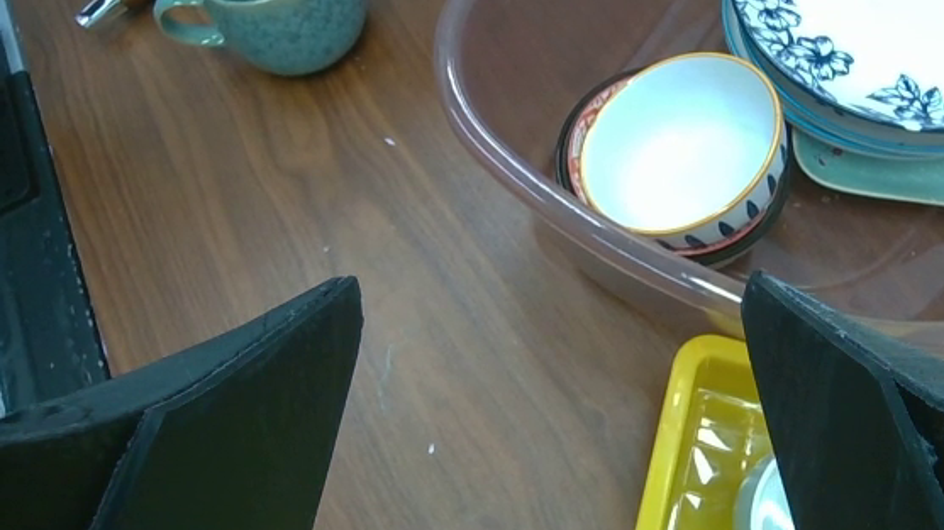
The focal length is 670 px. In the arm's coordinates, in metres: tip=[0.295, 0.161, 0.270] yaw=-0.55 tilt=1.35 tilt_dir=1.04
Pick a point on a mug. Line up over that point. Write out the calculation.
Mug: at (295, 34)
Where the gripper would land: (591, 446)
Error right in the picture ≈ -0.194 m
Error up in the picture ≈ 0.260 m
Picture right, in the arm's axes = (cos(yaw), sin(yaw)) = (cos(-0.55), sin(-0.55)) = (0.853, -0.523)
Picture up, in the arm's axes = (-sin(yaw), cos(yaw)) = (0.523, 0.853)
Move = error right × picture right + error up × picture up = -0.194 × (0.853, -0.523) + 0.260 × (0.523, 0.853) = (-0.030, 0.323) m
Goal = tip + move = (0.295, 0.161) + (-0.030, 0.323) = (0.265, 0.484) m
Distance to move = √((-0.030)² + 0.323²) = 0.324 m
Lined up to begin with (within 0.02 m)? 0.324 ≥ 0.02, so no
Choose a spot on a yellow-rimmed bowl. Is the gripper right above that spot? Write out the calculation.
Yellow-rimmed bowl: at (683, 156)
Where the gripper would land: (591, 446)
Error right in the picture ≈ 0.058 m
Error up in the picture ≈ 0.147 m
Picture right, in the arm's axes = (cos(yaw), sin(yaw)) = (cos(-0.55), sin(-0.55)) = (0.853, -0.523)
Picture up, in the arm's axes = (-sin(yaw), cos(yaw)) = (0.523, 0.853)
Move = error right × picture right + error up × picture up = 0.058 × (0.853, -0.523) + 0.147 × (0.523, 0.853) = (0.126, 0.095) m
Goal = tip + move = (0.295, 0.161) + (0.126, 0.095) = (0.421, 0.256) m
Distance to move = √(0.126² + 0.095²) = 0.158 m
Lined up (within 0.02 m)? 0.158 ≥ 0.02, so no
